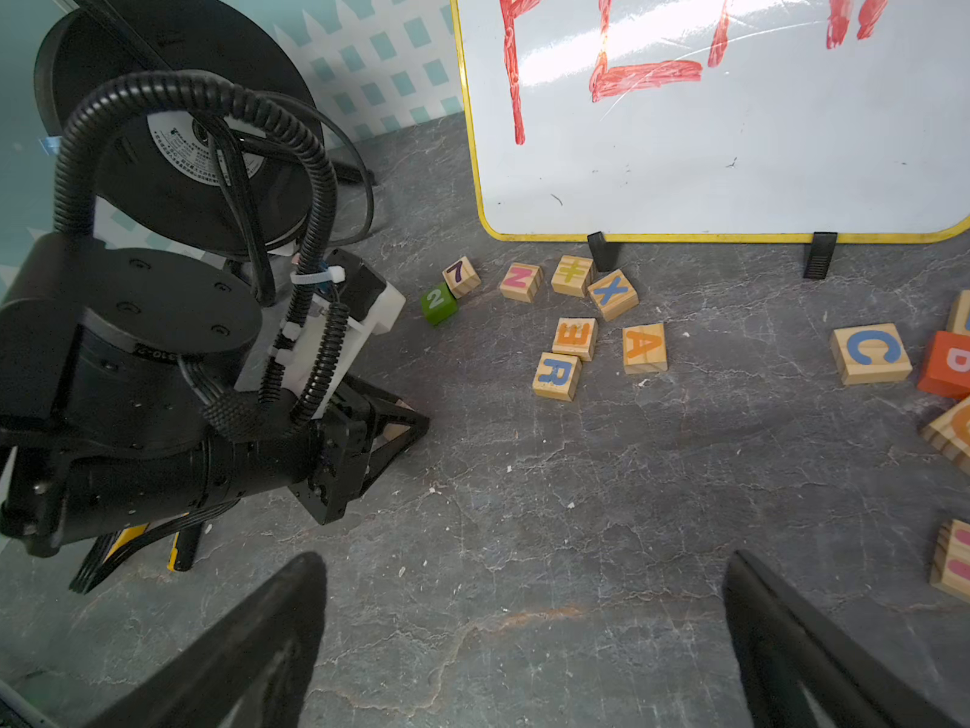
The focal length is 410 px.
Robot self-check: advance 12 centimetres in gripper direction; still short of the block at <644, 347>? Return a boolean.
true

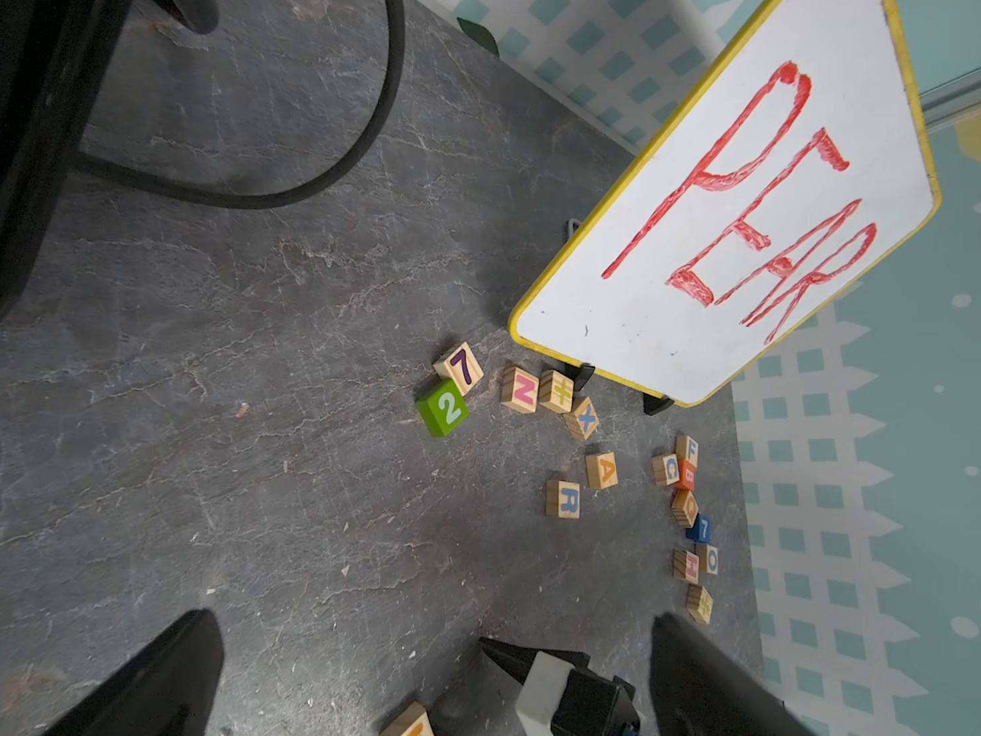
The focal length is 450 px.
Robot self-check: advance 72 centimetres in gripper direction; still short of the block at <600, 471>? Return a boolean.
false

